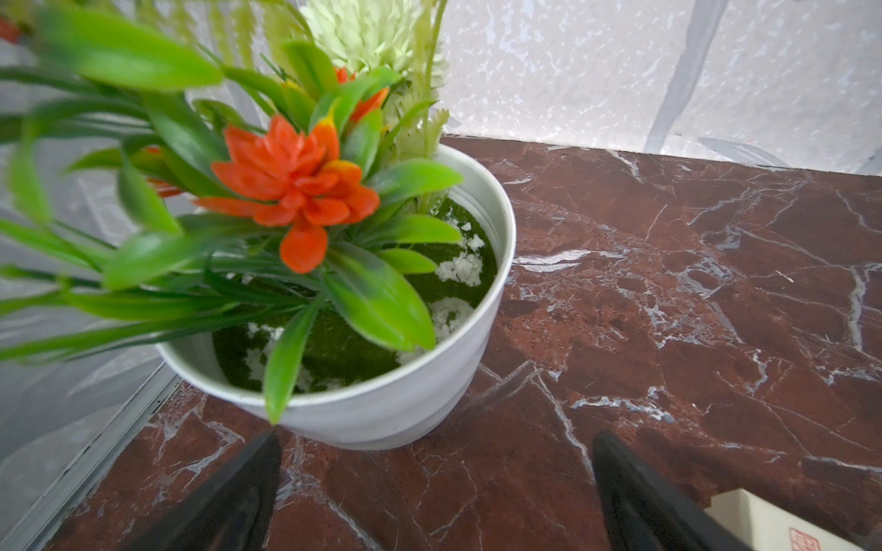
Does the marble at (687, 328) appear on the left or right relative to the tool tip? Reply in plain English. Going by the photo, right.
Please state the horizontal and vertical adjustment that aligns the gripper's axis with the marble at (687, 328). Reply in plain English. Shift 17.0 cm to the right and 3.8 cm down.
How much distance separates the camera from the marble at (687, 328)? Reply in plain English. The depth is 21.1 cm.
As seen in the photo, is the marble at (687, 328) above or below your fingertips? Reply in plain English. In the photo, the marble at (687, 328) is above the fingertips.
